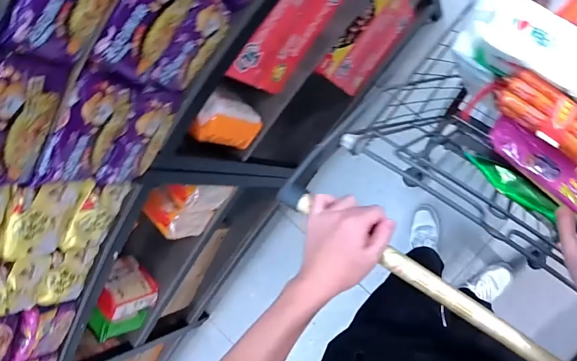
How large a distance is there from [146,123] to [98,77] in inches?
5.96

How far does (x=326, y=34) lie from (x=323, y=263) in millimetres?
705

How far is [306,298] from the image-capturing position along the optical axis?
0.425 metres

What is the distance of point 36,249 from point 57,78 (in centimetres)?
34.7

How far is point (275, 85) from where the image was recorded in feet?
3.209

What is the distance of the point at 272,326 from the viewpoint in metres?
0.413

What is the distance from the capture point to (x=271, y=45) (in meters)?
0.876

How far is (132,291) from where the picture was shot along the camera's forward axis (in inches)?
46.25

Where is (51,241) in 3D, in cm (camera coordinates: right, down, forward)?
(-45.0, 9.8, 67.7)

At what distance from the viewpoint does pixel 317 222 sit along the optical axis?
18.43 inches

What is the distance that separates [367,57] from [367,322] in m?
0.856

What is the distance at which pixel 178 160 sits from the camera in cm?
82.4

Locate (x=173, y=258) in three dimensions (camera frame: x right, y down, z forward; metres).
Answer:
(-0.362, 0.236, 1.232)

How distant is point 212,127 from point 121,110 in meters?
0.323

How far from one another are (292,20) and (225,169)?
373mm

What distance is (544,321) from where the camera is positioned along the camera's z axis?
1078mm

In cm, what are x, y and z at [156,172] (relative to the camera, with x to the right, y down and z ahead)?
(-26.7, -2.1, 80.3)

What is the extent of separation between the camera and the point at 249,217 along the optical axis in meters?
1.512
